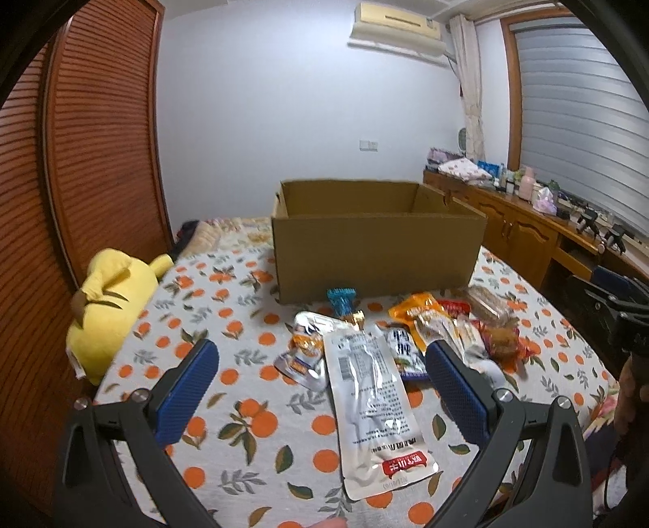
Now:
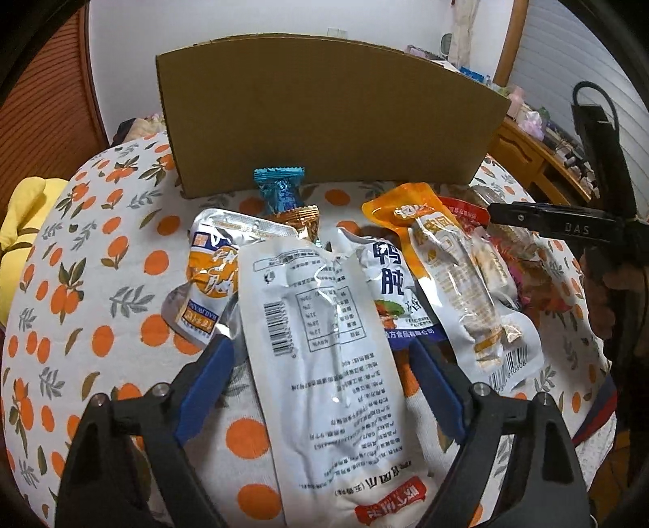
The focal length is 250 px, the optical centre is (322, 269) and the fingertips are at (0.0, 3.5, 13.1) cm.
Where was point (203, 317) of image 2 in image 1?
[302, 366]
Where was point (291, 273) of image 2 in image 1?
[351, 344]
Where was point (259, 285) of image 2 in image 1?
[335, 349]
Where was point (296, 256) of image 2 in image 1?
[354, 336]
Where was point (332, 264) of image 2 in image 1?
[372, 340]
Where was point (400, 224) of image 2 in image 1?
[410, 319]
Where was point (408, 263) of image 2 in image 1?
[414, 340]
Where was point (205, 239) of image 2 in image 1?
[303, 328]
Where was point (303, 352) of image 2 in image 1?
[357, 378]
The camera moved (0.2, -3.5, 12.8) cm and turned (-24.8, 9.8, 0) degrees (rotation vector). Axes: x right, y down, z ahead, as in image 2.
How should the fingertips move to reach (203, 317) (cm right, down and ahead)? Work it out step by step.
In image 1: (302, 366)
Lens distortion: too large to triangulate
Depth by eye ≈ 11.9 cm
Right of the camera ≈ -6.3 cm
Down from the camera ≈ 2.5 cm
Offset = (right, down, depth) - fingertips = (-6.3, 2.5, 11.9) - (0.0, 3.5, 13.1) = (-6.3, -1.0, -1.2) cm
Is that point where the fingertips would close? no
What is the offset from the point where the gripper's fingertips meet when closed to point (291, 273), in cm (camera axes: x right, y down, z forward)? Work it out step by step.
In image 1: (351, 344)
Lens distortion: too large to triangulate
Depth by eye ≈ 11.9 cm
Right of the camera = (x - centre x) × depth / focal length = (291 - 322) × 11.9 / 250 = -1.5 cm
Down from the camera = (y - centre y) × depth / focal length = (273 - 269) × 11.9 / 250 = 0.2 cm
Offset = (right, down, depth) - fingertips = (-1.5, 0.2, 11.9) - (0.0, 3.5, 13.1) = (-1.5, -3.3, -1.2) cm
Is that point where the fingertips would close? no
